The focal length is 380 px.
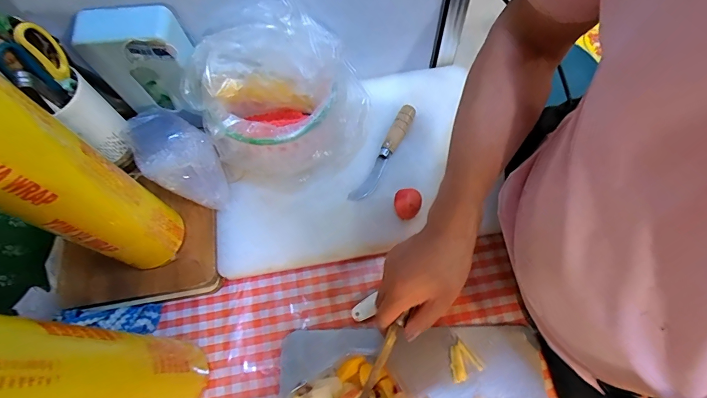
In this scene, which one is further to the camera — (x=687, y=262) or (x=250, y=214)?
(x=250, y=214)

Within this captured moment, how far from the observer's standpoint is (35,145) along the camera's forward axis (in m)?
0.316

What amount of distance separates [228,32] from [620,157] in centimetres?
46.8

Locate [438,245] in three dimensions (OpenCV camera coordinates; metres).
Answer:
(0.087, 0.048, 0.396)

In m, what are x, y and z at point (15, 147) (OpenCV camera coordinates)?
(-0.266, -0.040, 0.302)

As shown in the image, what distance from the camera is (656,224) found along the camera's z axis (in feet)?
0.805

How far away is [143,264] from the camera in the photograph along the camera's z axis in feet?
1.742

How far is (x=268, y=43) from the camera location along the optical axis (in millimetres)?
481

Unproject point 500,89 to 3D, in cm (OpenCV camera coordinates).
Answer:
(15.2, -11.4, 39.7)

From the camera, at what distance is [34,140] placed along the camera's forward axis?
0.315 m

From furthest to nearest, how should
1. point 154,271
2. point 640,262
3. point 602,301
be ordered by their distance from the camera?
point 154,271
point 602,301
point 640,262

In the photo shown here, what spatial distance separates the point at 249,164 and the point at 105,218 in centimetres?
19.1

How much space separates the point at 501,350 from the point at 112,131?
24.26 inches

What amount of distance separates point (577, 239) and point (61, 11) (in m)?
0.642

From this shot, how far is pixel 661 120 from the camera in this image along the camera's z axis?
0.225 metres

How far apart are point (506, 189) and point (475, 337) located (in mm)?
207

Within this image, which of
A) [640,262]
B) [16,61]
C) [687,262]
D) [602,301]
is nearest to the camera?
[687,262]

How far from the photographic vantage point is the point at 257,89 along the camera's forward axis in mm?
527

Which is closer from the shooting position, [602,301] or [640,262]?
[640,262]

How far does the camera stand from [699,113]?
20.2 cm

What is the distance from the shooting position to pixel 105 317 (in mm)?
518

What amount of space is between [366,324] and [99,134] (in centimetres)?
45.1

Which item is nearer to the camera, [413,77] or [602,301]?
[602,301]
